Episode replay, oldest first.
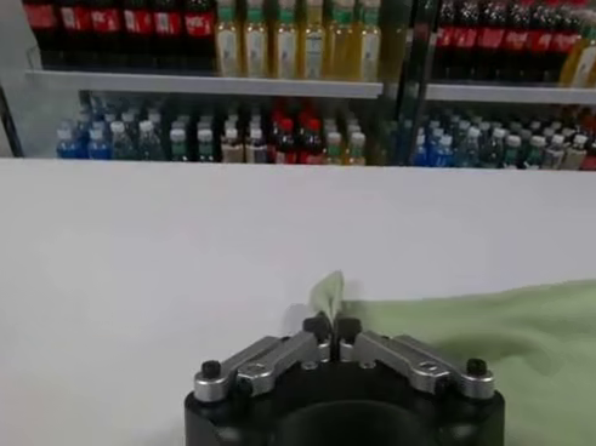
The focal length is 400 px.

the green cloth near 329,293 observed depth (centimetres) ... 25.9
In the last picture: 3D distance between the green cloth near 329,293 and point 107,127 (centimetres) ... 104.6
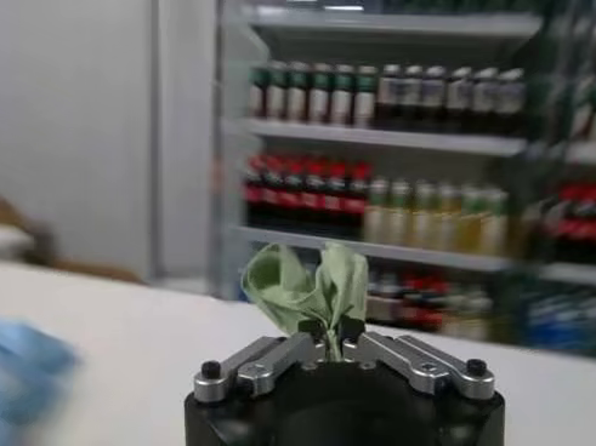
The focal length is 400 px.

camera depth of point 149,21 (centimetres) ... 194.4
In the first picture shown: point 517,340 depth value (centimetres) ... 24.0
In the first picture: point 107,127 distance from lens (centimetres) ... 110.1
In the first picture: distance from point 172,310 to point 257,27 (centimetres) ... 92.3
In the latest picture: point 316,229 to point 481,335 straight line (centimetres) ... 64.8
